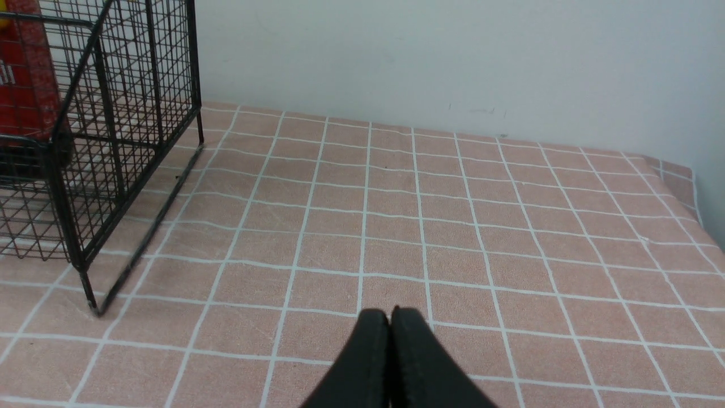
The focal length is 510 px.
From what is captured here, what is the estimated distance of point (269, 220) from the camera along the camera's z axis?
413 millimetres

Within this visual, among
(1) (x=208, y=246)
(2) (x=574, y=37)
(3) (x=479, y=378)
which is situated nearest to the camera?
(3) (x=479, y=378)

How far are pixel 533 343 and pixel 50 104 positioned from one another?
35.5 centimetres

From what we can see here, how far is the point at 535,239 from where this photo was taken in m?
0.437

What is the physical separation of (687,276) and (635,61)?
251 mm

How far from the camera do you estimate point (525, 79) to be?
565 mm

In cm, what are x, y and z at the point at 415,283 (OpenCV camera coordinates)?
(3.1, 5.1, 37.2)

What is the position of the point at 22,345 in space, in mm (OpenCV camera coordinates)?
(-196, 74, 287)

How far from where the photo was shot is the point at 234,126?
1.786ft

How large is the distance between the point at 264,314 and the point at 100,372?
95 millimetres

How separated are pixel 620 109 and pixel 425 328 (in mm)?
563

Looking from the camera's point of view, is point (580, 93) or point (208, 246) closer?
point (208, 246)

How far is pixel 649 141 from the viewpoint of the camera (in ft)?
1.968

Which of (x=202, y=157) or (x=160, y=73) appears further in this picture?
(x=202, y=157)

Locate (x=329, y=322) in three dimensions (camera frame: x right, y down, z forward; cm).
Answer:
(-2.8, 7.0, 33.0)

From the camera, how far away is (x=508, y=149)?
0.580 m

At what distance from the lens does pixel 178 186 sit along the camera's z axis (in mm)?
434

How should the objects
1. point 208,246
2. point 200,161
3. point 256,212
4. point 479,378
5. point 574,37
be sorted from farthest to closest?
point 574,37, point 200,161, point 256,212, point 208,246, point 479,378

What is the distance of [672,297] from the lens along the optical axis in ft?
1.291

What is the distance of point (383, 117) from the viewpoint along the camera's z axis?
59.6 cm

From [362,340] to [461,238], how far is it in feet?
1.101

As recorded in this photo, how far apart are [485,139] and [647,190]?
176 mm
